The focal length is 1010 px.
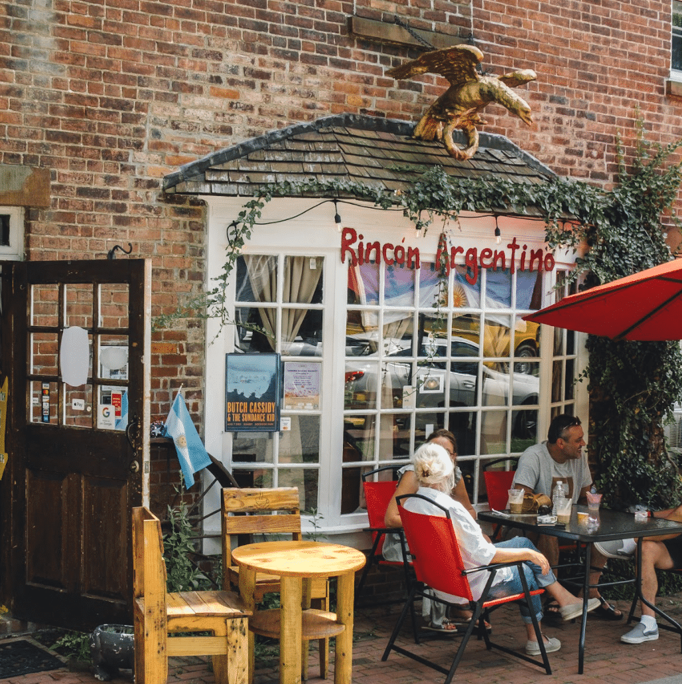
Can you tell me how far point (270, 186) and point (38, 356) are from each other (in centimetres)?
186

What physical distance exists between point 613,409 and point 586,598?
2.78 meters

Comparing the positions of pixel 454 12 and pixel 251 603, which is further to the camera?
pixel 454 12

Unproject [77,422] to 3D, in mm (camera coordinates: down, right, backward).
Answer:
(503, -1640, -6267)

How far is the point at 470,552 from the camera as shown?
18.7ft

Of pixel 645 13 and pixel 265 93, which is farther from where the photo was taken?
pixel 645 13

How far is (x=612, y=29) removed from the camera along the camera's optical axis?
8821mm

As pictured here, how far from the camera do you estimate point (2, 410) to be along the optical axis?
261 inches

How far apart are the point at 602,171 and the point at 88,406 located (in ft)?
16.3

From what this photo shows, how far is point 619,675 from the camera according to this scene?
231 inches

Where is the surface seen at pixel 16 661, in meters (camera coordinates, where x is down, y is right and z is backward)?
(1.87, -1.90, -5.88)

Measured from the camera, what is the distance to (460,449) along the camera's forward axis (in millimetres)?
7925

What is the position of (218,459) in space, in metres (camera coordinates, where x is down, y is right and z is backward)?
(0.81, -0.84, -6.91)

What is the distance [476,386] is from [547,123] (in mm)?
2340

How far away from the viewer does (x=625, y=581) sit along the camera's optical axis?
21.7 feet

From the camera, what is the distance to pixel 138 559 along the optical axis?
497cm

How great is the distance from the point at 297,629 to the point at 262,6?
4335 mm

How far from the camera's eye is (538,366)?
27.4ft

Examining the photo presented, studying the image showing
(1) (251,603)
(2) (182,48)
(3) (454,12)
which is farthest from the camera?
(3) (454,12)

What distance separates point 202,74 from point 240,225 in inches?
41.8

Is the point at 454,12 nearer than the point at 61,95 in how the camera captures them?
No

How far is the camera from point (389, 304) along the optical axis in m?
7.48

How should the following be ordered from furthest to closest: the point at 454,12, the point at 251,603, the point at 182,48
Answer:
the point at 454,12
the point at 182,48
the point at 251,603
